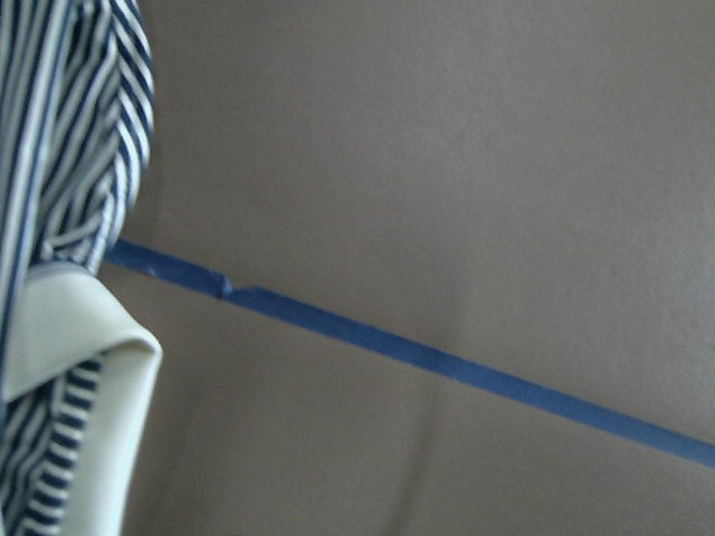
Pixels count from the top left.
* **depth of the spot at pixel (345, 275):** 214 millimeters
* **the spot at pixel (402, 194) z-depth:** 222 millimeters
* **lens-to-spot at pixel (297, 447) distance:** 208 millimeters
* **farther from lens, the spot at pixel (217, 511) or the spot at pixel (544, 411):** the spot at pixel (544, 411)
